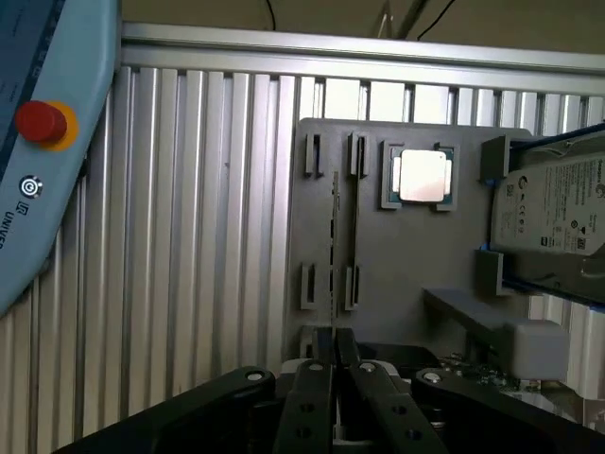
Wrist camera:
The camera depth at the spot at (274, 111) is 327 mm.
The distance separating the spot at (302, 73) and the teach pendant at pixel (43, 141) is roughly 209 mm.
The camera depth at the hard drive at pixel (552, 213) is 246 mm.
